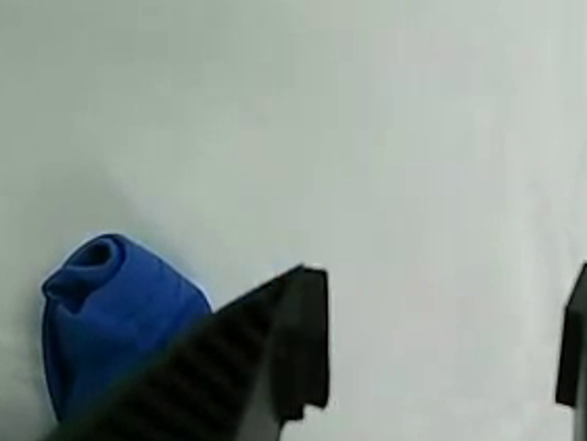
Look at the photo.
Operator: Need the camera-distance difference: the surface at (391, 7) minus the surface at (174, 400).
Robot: About 4.7 inches
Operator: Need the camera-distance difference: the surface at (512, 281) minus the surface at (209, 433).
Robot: About 4.9 inches
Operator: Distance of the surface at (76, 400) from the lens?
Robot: About 9.2 inches
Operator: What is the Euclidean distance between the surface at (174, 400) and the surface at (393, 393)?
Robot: About 5.3 inches
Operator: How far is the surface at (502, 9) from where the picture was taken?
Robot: About 8.6 inches
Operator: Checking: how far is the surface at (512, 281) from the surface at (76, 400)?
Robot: About 4.3 inches
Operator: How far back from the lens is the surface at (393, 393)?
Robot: About 9.2 inches
